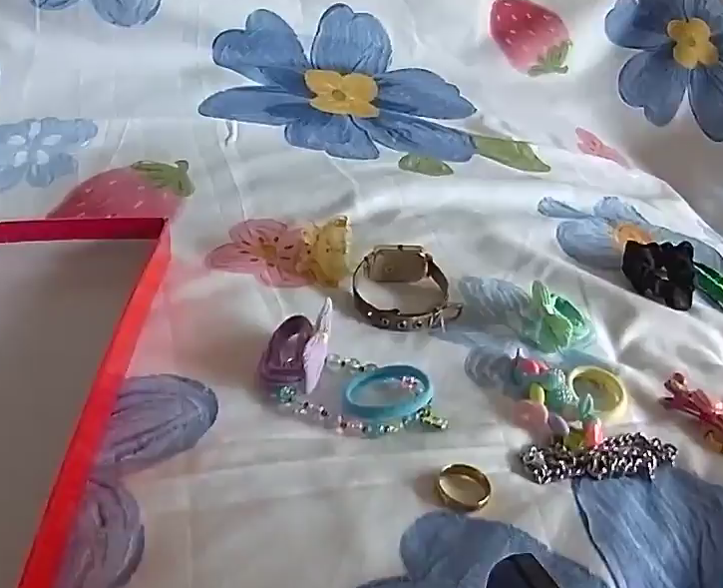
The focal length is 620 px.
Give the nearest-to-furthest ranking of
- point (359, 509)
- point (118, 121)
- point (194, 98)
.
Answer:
point (359, 509) → point (118, 121) → point (194, 98)

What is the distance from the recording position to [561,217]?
496mm

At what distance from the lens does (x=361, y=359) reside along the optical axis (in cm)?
30.6

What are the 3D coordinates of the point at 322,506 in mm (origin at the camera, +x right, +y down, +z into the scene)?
(-13, 78, 218)

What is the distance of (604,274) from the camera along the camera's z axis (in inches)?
16.63

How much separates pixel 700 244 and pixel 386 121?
324 mm

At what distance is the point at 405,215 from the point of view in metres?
0.439

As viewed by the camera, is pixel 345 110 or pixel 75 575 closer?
pixel 75 575

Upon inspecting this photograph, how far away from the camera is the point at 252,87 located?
1.978 feet

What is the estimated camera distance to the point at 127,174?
1.494 feet

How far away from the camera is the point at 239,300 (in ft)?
1.109

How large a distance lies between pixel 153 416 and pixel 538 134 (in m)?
0.551

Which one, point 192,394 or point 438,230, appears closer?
point 192,394

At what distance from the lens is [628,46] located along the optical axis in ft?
2.432

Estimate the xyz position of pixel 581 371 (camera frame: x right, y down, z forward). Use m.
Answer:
(0.121, 0.038, 0.318)

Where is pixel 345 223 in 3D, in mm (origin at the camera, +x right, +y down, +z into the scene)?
(-9, -44, 382)

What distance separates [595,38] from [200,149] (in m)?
0.558

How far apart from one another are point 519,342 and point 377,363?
0.089m

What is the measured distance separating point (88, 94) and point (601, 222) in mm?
483

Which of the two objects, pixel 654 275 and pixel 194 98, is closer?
pixel 654 275

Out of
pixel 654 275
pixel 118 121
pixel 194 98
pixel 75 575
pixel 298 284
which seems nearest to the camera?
pixel 75 575

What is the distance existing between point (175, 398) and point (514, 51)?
63.8 cm

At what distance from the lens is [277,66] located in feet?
2.040
